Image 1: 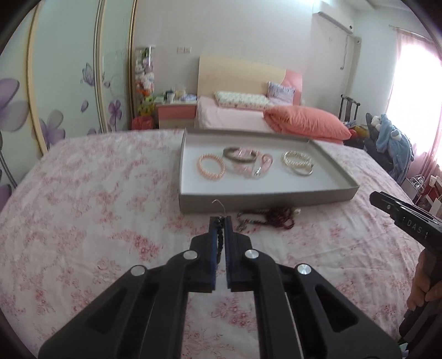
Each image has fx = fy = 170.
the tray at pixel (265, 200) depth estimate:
22cm
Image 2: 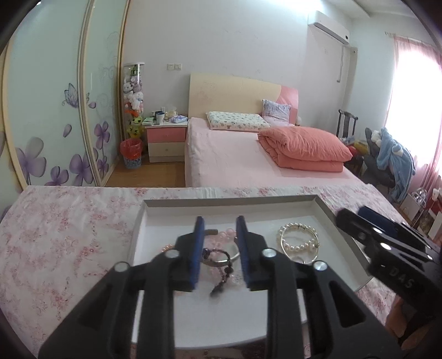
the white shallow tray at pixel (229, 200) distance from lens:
28cm
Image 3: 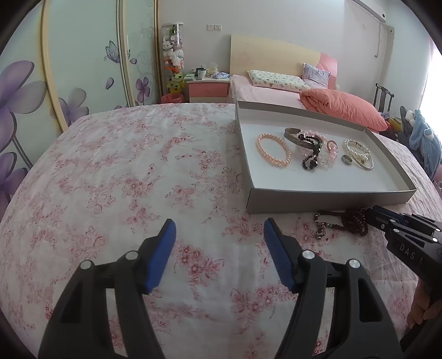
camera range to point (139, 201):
16cm
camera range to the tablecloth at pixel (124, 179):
18cm
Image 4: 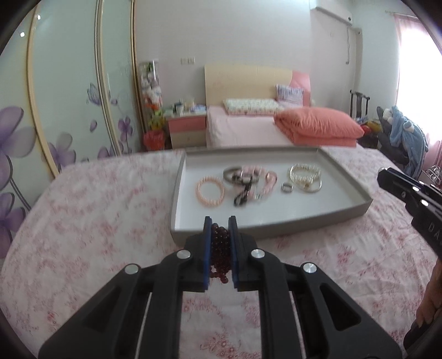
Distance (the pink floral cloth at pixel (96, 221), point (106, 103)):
138cm
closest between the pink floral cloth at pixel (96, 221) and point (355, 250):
point (355, 250)
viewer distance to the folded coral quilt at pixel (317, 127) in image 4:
104cm
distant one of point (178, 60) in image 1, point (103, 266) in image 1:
point (178, 60) in image 1
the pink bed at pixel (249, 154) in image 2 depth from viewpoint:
125cm
